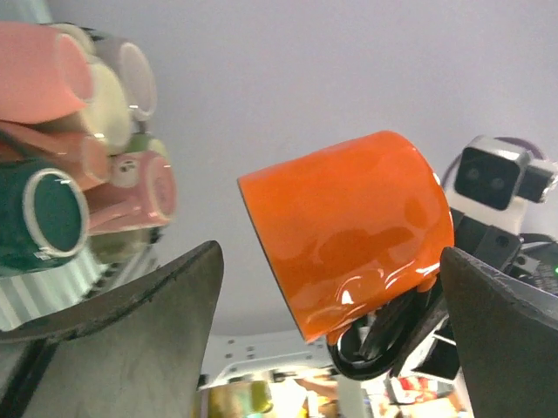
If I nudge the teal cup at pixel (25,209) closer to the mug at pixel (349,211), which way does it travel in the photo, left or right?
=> right
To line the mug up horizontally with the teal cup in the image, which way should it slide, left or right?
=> left
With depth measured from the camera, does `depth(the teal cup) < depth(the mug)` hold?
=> no
